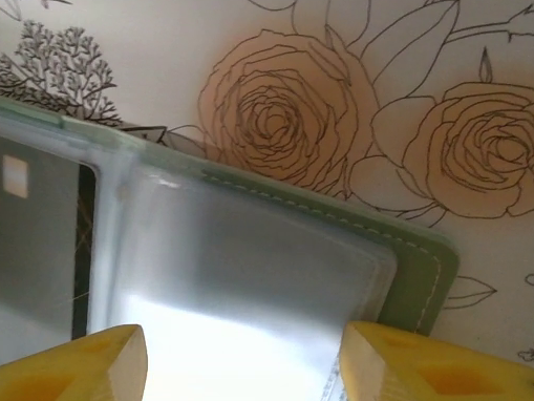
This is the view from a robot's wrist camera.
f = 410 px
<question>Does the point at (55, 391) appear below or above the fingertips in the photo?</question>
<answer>below</answer>
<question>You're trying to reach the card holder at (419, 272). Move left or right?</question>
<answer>right</answer>
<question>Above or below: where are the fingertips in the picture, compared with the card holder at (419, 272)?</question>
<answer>below</answer>
